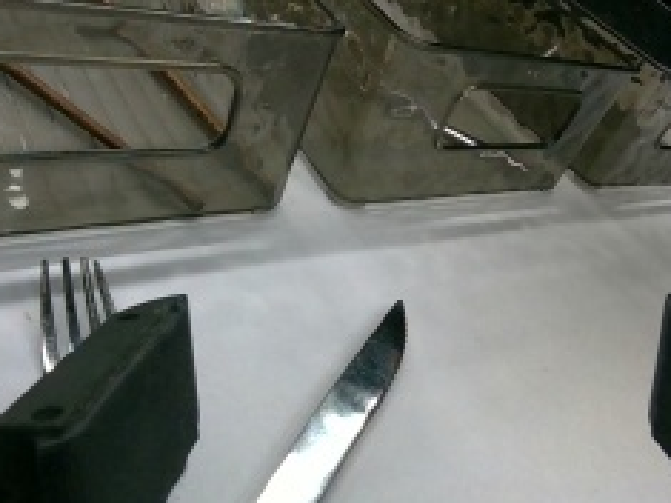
At what distance from the camera does the spot at pixel x=92, y=447 appear in centimeters? Digits only.
6.7

Which one's further back, the spot at pixel x=275, y=112 or the spot at pixel x=575, y=318?
spot at pixel x=575, y=318

The spot at pixel x=518, y=181 is how far from the camera in centimeters? Digits only.
31.6

Order the spot at pixel x=64, y=215 and the spot at pixel x=569, y=292 by distance to the camera: which is closest?
spot at pixel x=64, y=215

Depth reading at the spot at pixel x=35, y=75 in centimeters? Digits only.
25.3

Estimate the true distance between the spot at pixel x=35, y=75 and the spot at pixel x=569, y=292. (Unit: centimeters) Digits only.
24.0

